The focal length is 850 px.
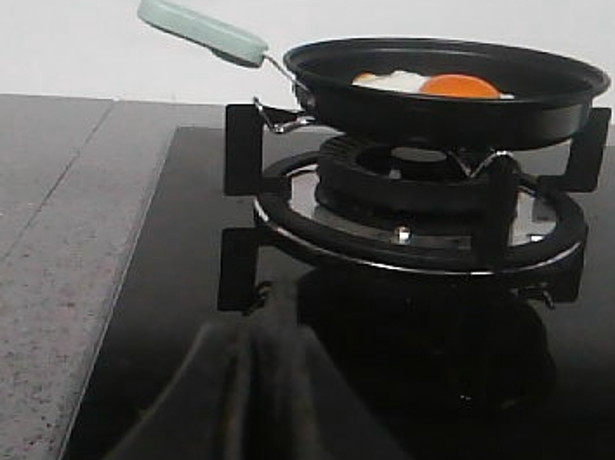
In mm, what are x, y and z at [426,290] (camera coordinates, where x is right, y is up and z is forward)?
(54, -28, 393)

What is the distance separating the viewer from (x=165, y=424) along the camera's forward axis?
91 millimetres

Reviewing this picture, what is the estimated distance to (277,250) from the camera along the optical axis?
1.398 ft

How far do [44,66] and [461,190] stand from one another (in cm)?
43.5

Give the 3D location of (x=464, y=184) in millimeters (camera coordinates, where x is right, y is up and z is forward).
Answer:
(76, 22, 414)

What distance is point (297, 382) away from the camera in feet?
0.333

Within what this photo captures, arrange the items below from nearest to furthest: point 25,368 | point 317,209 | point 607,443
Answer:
point 607,443
point 25,368
point 317,209

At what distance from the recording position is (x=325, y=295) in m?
0.380

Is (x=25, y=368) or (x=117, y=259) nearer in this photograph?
(x=25, y=368)

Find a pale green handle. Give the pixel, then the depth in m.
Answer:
[205,30], 0.392 m

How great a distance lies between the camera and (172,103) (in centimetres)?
72.8

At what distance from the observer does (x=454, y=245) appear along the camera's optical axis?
1.360 ft

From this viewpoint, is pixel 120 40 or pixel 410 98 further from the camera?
pixel 120 40

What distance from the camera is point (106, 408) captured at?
0.289 metres

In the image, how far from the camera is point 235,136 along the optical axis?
1.437 feet

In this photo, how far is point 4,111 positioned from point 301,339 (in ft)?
1.985

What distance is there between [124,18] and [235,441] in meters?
0.653

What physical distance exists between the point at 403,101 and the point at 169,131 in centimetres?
30.8

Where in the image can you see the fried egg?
(405, 84)
